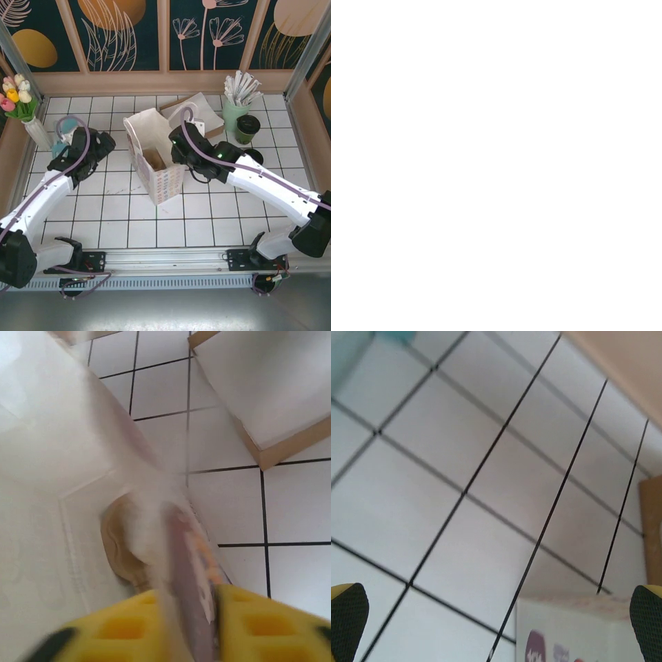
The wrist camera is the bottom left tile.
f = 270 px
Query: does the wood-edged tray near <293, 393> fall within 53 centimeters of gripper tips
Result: yes
